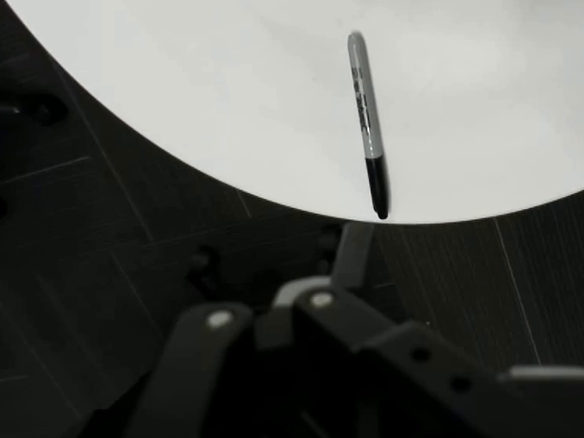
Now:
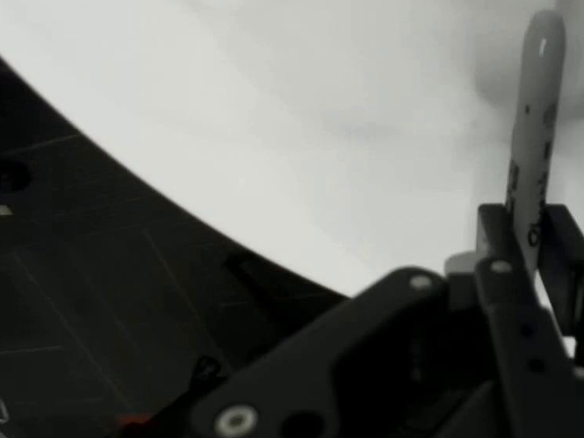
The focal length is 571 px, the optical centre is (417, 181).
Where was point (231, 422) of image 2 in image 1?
on the gripper
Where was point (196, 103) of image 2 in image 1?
[165, 77]
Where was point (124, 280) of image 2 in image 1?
[93, 303]
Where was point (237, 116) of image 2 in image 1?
[188, 84]
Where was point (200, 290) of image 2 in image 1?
[164, 309]
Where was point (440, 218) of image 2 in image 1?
[304, 139]
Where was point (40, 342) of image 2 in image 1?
[6, 372]
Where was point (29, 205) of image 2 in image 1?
[4, 235]
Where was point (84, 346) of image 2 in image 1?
[50, 373]
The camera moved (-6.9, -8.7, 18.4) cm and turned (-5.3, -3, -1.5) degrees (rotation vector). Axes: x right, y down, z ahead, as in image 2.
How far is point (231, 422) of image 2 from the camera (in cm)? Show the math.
Match in image 1: it moves with the camera, so can't triangulate
Depth ≈ 8.3 cm
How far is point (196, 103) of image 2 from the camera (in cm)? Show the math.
Match in image 1: (165, 77)
Lens distortion: small
Corrected for the turn = (165, 77) rotated by (5.3, 3, 1.5) degrees = (198, 18)
Shift in y = 18 - 103 = -85 px
Pixels from centre = 18 - 181 = -163 px
Depth = (focal length * move down - pixels from centre * move ahead) / shift = (571 * (-8.7) - (-163) * 18.4) / (-85) = (-4967.7 - (-2999.2)) / (-85) = -1968.5 / (-85) = 23.2 cm
